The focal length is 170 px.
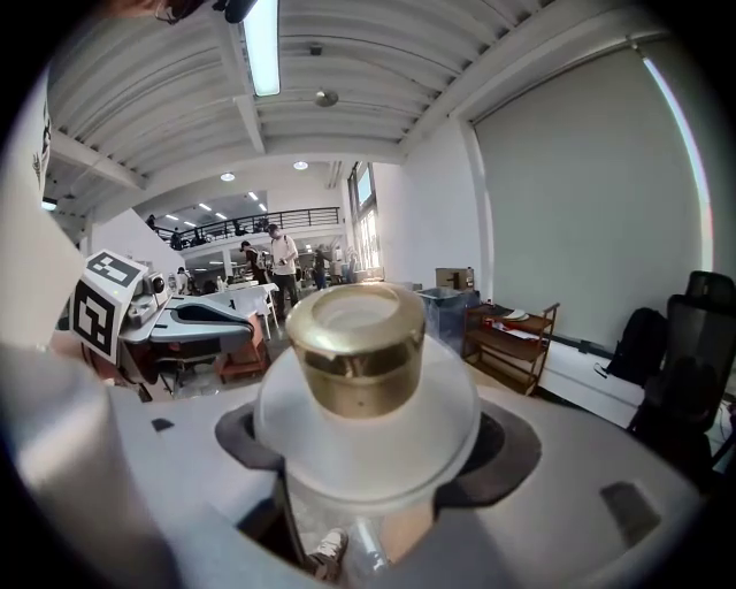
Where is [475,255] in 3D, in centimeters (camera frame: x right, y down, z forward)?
(105.0, -37.6, 156.2)

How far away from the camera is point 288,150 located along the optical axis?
1.76m

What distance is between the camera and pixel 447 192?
173.4 cm

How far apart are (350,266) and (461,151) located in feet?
11.04

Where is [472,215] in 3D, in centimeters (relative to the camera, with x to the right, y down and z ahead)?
(100.9, -77.2, 149.6)

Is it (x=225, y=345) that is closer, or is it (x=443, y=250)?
(x=225, y=345)

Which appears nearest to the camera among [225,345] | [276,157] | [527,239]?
[225,345]

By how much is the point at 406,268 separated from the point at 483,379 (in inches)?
92.55

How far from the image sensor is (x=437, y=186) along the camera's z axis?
6.121 ft

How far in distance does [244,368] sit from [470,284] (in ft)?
9.16

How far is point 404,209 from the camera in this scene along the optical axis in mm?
2738

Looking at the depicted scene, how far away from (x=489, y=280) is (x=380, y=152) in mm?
2304

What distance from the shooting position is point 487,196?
1.44m

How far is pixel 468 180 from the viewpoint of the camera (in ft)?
4.65

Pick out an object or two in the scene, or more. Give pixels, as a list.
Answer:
- gold cap (359, 380)

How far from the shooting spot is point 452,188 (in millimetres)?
1652

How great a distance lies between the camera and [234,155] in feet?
5.09

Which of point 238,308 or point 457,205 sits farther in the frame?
point 238,308
